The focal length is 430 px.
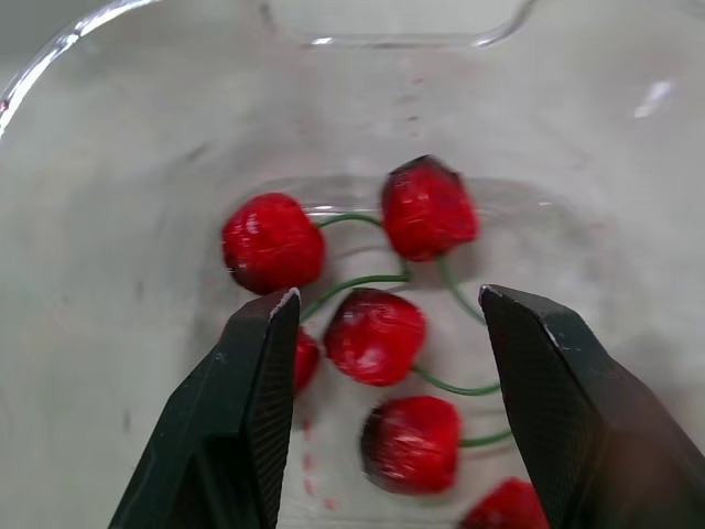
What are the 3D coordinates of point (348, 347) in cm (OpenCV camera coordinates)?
(0.0, 2.4, 12.7)

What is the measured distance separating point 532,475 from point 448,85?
126 millimetres

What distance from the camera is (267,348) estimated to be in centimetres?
7.2

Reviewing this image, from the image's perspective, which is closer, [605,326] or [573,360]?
[573,360]

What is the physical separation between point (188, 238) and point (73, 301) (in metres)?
0.044

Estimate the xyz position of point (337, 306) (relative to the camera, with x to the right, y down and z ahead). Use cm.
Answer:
(-0.4, 1.3, 13.8)

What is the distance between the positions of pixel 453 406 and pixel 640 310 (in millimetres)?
65

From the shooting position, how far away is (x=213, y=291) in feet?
0.477

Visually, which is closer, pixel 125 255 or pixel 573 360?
pixel 573 360

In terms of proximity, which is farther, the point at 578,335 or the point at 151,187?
the point at 151,187

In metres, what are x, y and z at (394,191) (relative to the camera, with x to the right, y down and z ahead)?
(0.014, -0.023, 0.136)

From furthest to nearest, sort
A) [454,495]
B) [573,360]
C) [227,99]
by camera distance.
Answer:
1. [227,99]
2. [454,495]
3. [573,360]

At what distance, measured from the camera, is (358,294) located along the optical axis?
5.32 inches

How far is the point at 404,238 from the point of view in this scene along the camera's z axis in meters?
0.135

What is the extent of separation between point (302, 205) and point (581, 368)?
0.104 m

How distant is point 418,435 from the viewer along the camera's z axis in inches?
4.69

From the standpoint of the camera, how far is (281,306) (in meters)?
0.088

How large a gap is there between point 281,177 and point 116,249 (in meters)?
0.062

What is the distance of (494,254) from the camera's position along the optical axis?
14.0 cm

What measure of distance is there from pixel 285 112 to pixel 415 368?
10.0 centimetres

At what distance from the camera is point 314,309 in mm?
142

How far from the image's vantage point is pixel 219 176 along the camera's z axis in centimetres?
15.3

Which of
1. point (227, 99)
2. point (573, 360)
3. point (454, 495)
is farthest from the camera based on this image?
point (227, 99)
